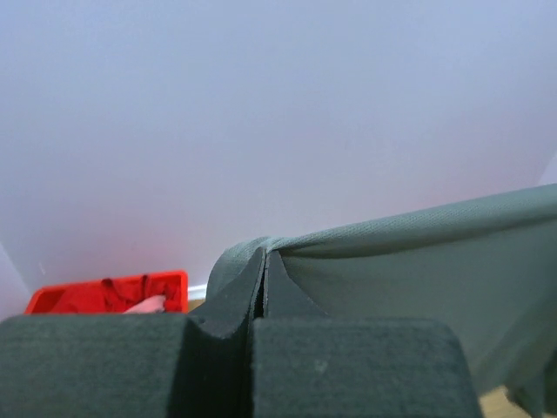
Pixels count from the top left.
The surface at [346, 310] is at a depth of 8 in.
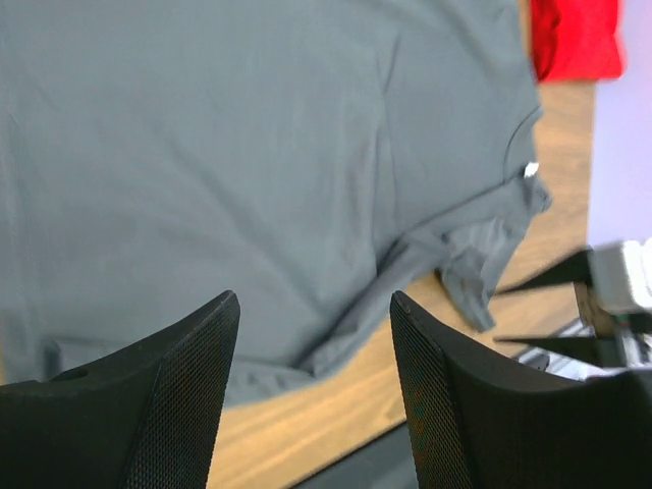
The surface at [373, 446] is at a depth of 15 in.
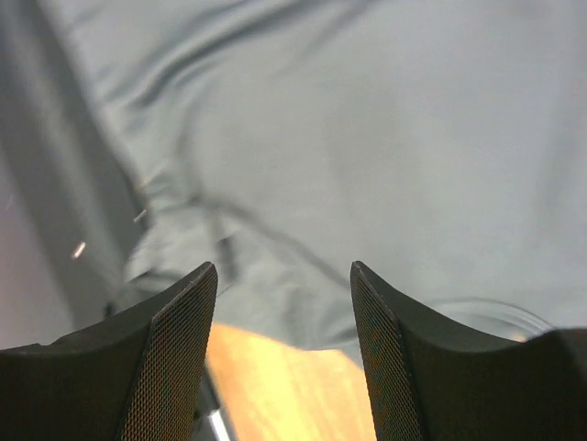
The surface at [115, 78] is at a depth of 12 in.
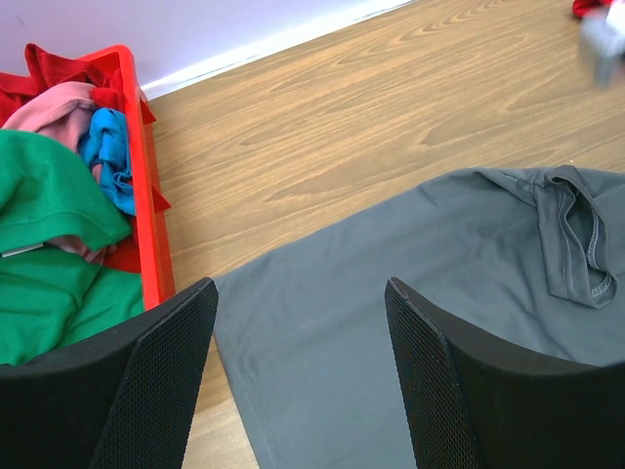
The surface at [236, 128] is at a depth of 19 in.
